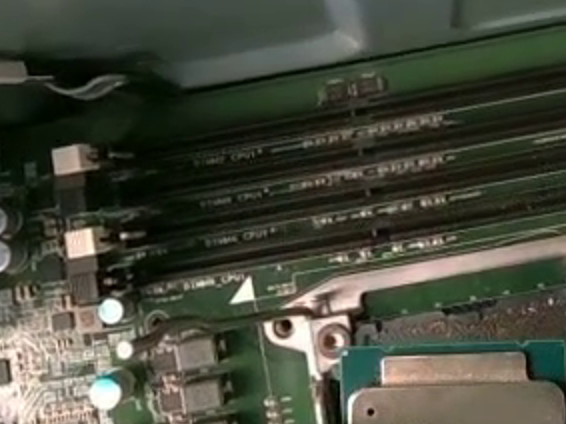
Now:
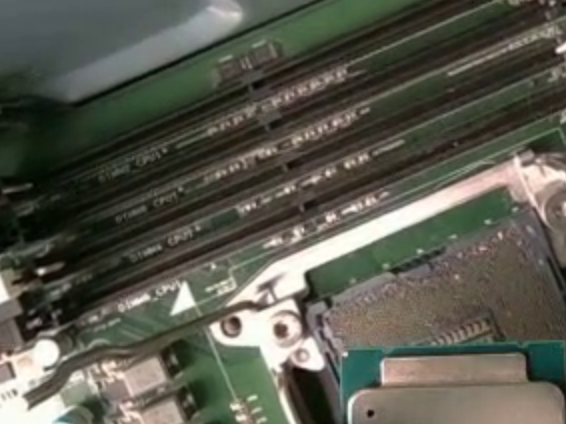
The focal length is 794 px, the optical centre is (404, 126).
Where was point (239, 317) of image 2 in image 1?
[292, 320]
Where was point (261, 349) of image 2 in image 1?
[306, 354]
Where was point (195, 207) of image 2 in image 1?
[276, 209]
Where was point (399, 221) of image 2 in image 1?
[459, 265]
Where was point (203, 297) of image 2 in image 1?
[263, 293]
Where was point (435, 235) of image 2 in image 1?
[489, 286]
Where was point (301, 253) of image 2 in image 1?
[362, 274]
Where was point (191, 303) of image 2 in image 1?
[250, 296]
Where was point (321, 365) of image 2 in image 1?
hidden
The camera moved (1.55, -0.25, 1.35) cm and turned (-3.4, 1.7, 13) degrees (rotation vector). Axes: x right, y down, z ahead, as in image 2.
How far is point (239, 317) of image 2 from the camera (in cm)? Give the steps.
Same point in image 1: (292, 320)
Lens distortion: small
With the camera's turn undone = (292, 320) rotated by (3.4, -1.7, -13) degrees = (311, 294)
Parallax in x = 311 - 239 = 72 px
Pixels from centre = 311 - 404 = -93 px
Depth = (focal length × move right - pixels from centre × move ahead) / parallax = (794 × 1.55 - (-93) × 1.35) / 72 = (1230.7 - (-125.55)) / 72 = 1356.25 / 72 = 18.8 cm
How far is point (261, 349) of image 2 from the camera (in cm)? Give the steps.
Same point in image 1: (306, 354)
Lens distortion: small
With the camera's turn undone = (306, 354) rotated by (3.4, -1.7, -13) degrees = (332, 323)
Parallax in x = 332 - 261 = 71 px
Pixels from centre = 332 - 404 = -72 px
Depth = (focal length × move right - pixels from centre × move ahead) / parallax = (794 × 1.55 - (-72) × 1.35) / 71 = (1230.7 - (-97.2)) / 71 = 1327.9 / 71 = 18.7 cm
